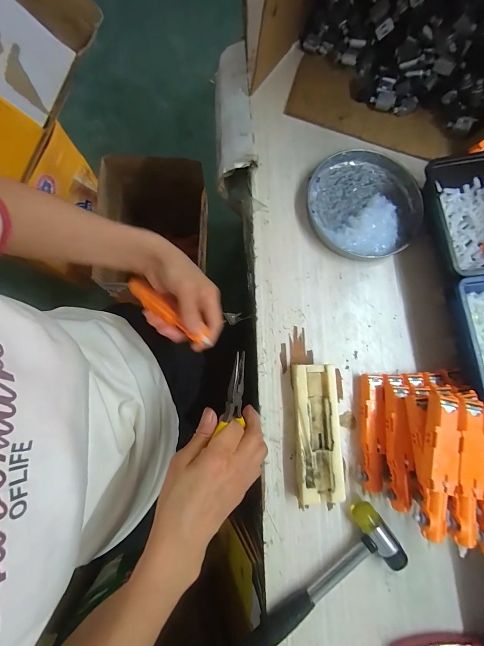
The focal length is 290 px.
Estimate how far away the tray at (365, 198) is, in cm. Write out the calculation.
Edges: (306, 204), (423, 204)
True size ≈ 14.9 cm
Apparent size = 423 - 306 = 117 px
Depth = focal length · true size / apparent size = 290 · 14.9 / 117 = 36.9 cm
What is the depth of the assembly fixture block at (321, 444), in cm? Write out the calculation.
Edges: (309, 364), (320, 503)
True size ≈ 15.1 cm
Apparent size = √((320 - 309)² + (503 - 364)²) = 139 px
Depth = focal length · true size / apparent size = 290 · 15.1 / 139 = 31.5 cm
